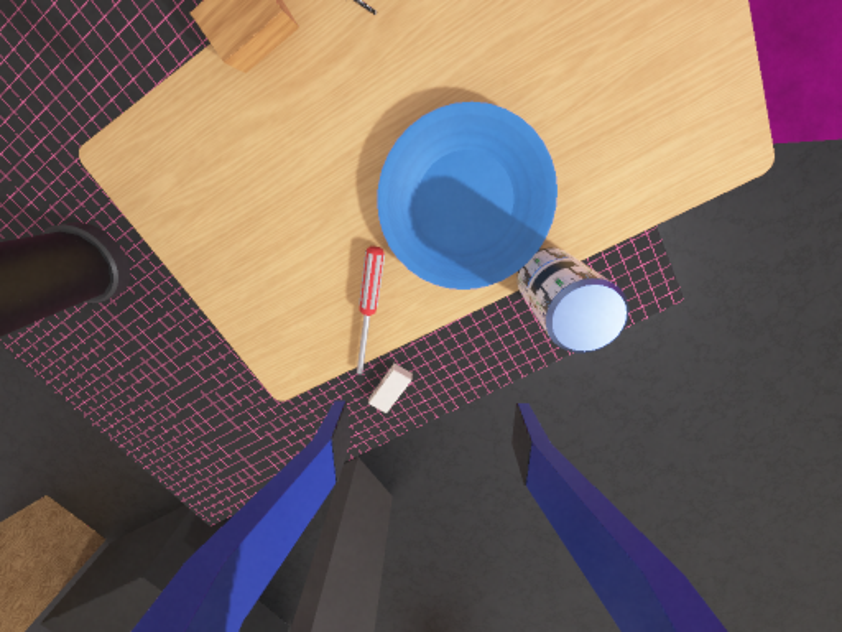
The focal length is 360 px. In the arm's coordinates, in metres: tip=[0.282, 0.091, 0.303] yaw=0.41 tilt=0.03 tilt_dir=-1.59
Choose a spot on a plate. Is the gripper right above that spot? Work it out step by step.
Plate: at (467, 195)
Where the gripper would land: (434, 266)
Offset right in the picture ≈ 0.032 m
Offset up in the picture ≈ 0.072 m
Picture right, in the arm's axes = (cos(yaw), sin(yaw)) = (cos(0.41), sin(0.41)) = (0.917, 0.399)
Picture up, in the arm's axes = (-sin(yaw), cos(yaw)) = (-0.399, 0.917)
Move = offset right × picture right + offset up × picture up = 0.032 × (0.917, 0.399) + 0.072 × (-0.399, 0.917) = (0.001, 0.079) m
New position = tip + move = (0.282, 0.091) + (0.001, 0.079) = (0.283, 0.170) m
Length of the move = √(0.001² + 0.079²) = 0.079 m
Lined up (within 0.02 m)? 0.079 ≥ 0.02, so no
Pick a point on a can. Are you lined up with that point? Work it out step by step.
Can: at (573, 302)
Where the gripper would land: (434, 266)
Offset right in the picture ≈ 0.110 m
Offset up in the picture ≈ 0.000 m
Picture right, in the arm's axes = (cos(yaw), sin(yaw)) = (cos(0.41), sin(0.41)) = (0.917, 0.399)
Picture up, in the arm's axes = (-sin(yaw), cos(yaw)) = (-0.399, 0.917)
Move = offset right × picture right + offset up × picture up = 0.110 × (0.917, 0.399) + 0.000 × (-0.399, 0.917) = (0.101, 0.044) m
New position = tip + move = (0.282, 0.091) + (0.101, 0.044) = (0.383, 0.135) m
Length of the move = √(0.101² + 0.044²) = 0.110 m
Lined up (within 0.02 m)? 0.110 ≥ 0.02, so no
